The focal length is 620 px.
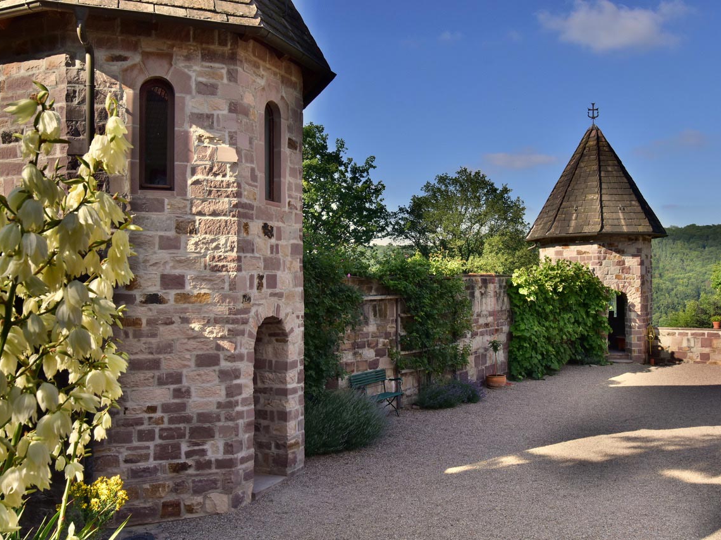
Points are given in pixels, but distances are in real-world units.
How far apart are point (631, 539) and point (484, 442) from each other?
3.55m

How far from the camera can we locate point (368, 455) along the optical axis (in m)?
8.45

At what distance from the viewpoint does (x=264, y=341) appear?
25.0ft

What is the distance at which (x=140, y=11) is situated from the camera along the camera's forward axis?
19.5 ft

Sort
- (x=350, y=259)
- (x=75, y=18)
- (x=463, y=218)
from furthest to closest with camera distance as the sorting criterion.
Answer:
1. (x=463, y=218)
2. (x=350, y=259)
3. (x=75, y=18)

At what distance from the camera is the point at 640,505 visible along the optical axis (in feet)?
21.3

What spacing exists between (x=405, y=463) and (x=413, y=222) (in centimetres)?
3027

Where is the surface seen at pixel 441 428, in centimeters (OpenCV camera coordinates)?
(131, 257, 997)

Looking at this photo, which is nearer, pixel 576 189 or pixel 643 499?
pixel 643 499

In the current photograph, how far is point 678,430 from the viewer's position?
9.76 metres

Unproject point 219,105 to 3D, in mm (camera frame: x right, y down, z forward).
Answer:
(-1482, -1725, 6478)

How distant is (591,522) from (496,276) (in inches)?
368

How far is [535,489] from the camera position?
278 inches

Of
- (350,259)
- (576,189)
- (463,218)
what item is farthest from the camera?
(463,218)

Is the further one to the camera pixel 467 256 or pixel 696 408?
pixel 467 256

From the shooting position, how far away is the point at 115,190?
617 centimetres

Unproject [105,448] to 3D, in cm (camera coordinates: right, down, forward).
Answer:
(-252, 176, 610)

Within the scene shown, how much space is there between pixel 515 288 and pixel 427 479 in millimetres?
9010

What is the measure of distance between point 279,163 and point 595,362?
1288 centimetres

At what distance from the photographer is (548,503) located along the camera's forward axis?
6.61 metres

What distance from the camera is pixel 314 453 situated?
845 cm

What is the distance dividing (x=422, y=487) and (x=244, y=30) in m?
5.40

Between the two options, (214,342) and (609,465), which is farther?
(609,465)
